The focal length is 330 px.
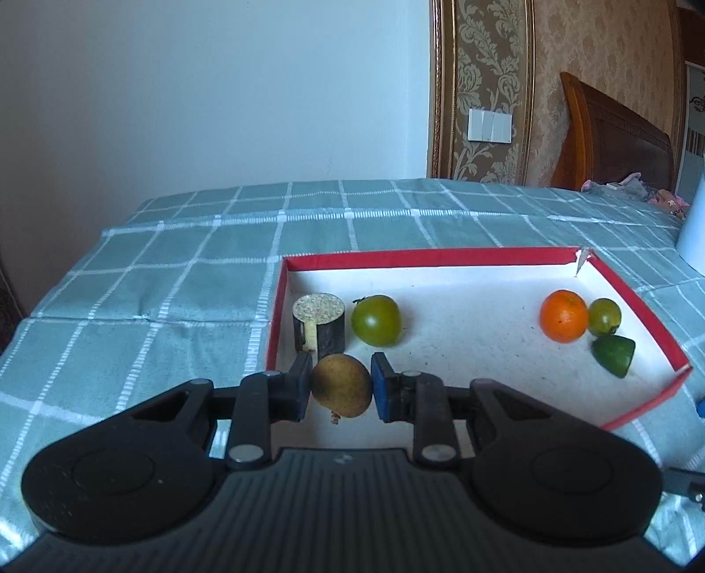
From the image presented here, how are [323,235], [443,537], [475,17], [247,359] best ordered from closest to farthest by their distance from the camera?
[443,537], [247,359], [323,235], [475,17]

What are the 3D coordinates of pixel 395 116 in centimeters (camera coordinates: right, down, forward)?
(13.2, -41.3, 75.6)

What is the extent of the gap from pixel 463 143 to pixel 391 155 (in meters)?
0.197

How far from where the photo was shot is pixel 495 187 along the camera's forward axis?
56.8 centimetres

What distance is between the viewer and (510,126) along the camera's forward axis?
31.09 inches

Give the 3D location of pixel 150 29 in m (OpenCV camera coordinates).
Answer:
(-0.417, -0.540, 0.461)

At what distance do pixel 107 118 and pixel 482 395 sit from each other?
817 millimetres

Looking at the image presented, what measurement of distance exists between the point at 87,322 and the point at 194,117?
550 millimetres

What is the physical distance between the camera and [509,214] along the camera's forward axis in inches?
17.27

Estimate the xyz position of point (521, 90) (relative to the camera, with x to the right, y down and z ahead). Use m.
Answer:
(0.521, -0.553, 0.746)

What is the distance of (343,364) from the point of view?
128 millimetres

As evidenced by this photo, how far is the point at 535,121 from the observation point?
877 mm

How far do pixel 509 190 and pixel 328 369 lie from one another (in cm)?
57.3

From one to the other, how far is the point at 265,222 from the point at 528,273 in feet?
1.043

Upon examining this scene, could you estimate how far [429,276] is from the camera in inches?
10.92

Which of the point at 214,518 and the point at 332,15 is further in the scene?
the point at 332,15

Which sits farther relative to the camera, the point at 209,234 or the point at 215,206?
the point at 215,206

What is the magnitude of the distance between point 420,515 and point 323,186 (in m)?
0.532

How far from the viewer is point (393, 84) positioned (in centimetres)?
71.1

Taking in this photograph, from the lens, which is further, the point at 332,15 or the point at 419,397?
the point at 332,15

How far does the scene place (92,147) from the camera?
0.542m

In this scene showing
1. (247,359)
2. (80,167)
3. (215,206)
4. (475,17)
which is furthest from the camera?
(475,17)

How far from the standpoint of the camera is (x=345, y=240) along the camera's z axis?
0.367 metres
